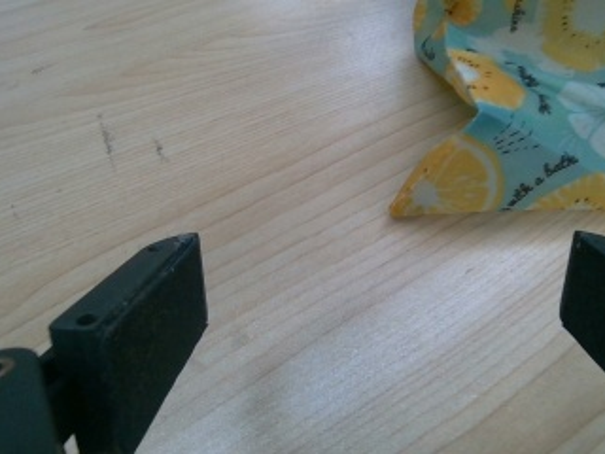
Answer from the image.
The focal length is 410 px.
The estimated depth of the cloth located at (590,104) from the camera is 0.149 m.
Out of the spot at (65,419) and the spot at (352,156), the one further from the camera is the spot at (352,156).
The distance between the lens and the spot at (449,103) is 0.195 m.
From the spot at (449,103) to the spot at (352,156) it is 0.058 m.
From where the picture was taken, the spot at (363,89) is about 0.206 m away.
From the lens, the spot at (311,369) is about 0.135 m away.
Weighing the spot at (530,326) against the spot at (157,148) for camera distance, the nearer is the spot at (530,326).
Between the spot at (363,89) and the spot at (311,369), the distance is 0.139 m.
